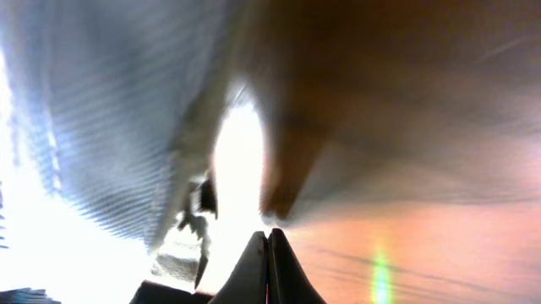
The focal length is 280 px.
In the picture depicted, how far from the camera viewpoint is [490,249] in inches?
3.52

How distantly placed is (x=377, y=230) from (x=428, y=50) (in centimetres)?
6.3

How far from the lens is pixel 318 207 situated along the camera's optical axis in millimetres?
84

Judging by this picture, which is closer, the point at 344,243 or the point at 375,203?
the point at 375,203

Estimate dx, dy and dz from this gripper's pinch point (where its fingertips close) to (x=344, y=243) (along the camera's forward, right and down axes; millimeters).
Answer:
(6, 28, -1)

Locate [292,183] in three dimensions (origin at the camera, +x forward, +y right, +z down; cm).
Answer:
(7.8, 0.7, 0.9)

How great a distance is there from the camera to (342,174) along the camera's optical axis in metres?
0.071

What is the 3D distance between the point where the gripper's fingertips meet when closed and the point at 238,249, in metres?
0.025

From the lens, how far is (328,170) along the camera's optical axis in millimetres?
71

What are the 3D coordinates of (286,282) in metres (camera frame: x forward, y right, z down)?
(0.060, 0.004, 0.029)

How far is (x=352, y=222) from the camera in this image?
8.9 cm

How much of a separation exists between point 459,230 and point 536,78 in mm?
54

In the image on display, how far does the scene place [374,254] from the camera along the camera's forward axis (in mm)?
105

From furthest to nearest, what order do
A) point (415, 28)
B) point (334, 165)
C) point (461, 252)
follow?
1. point (461, 252)
2. point (334, 165)
3. point (415, 28)

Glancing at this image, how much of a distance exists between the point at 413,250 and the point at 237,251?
2.70 inches

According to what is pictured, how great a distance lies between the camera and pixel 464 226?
81 mm

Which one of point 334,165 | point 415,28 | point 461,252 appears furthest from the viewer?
point 461,252

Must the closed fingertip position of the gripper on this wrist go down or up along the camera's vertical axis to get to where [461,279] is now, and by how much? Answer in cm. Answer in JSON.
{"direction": "down", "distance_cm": 1.8}

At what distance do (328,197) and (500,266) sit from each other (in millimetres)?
75

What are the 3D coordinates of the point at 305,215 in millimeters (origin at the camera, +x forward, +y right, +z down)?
(89, 12, 21)

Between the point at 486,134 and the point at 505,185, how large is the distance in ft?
0.065

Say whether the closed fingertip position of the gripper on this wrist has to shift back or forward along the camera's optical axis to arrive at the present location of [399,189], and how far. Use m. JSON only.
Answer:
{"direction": "back", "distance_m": 0.024}

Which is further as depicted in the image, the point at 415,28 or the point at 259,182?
the point at 259,182

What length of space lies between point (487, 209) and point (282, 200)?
0.056 m

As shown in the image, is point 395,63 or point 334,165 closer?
point 395,63

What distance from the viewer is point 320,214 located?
87mm

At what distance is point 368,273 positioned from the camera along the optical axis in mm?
121
